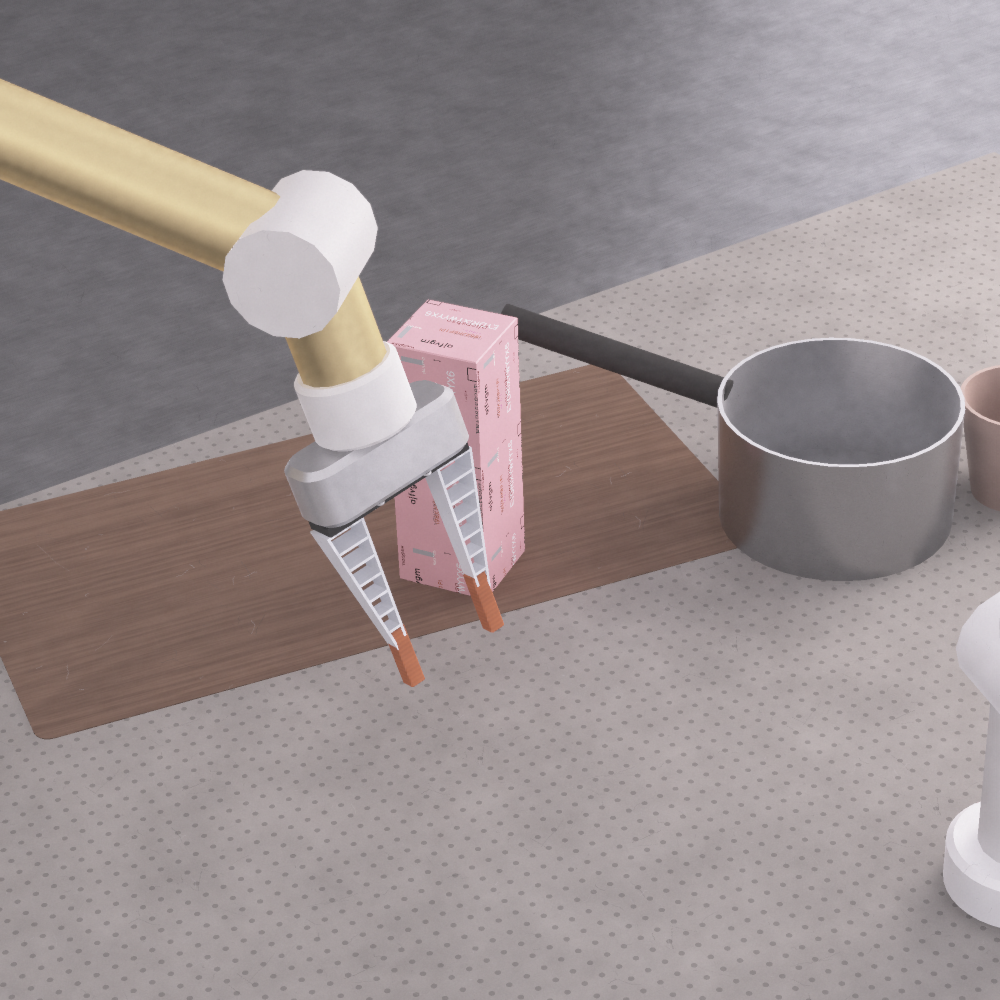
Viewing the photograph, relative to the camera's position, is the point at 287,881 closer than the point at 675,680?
Yes

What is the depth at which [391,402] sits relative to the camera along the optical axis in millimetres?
1414

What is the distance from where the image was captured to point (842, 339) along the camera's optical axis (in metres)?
1.839

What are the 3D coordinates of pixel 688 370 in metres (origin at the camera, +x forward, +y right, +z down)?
(1.801, 0.132, -0.091)

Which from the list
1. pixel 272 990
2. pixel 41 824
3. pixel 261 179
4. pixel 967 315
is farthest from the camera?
pixel 261 179

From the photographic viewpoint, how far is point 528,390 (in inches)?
77.80

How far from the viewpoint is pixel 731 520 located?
70.42 inches

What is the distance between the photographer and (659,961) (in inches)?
57.37

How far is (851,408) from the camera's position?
1866 mm

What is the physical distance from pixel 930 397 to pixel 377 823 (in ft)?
1.744

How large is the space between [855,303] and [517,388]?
457 millimetres

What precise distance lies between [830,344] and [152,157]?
634mm

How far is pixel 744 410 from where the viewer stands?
6.028 ft

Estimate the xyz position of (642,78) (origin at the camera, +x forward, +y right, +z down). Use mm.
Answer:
(3902, 217, -642)

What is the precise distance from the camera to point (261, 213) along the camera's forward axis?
53.99 inches

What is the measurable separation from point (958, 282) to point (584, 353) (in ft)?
1.405

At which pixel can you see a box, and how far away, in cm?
(493, 427), 169.5 cm

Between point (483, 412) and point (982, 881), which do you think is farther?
point (483, 412)
